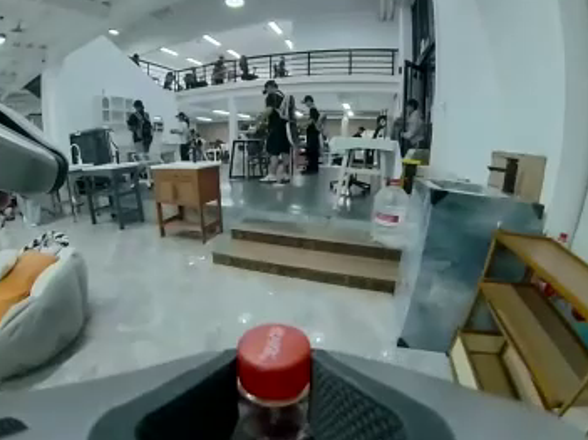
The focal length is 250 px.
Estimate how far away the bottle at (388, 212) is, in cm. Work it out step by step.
Physical span: about 52.7 cm
Opposite edges: (386, 244), (392, 179)
Apparent span = sqrt((392 - 386)^2 + (244 - 179)^2) = 65 px
Distance = focal length * physical span / apparent span = 250 * 52.7 / 65 = 202.7 cm
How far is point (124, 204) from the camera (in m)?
3.169
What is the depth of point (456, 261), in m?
0.953
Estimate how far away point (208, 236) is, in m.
2.619
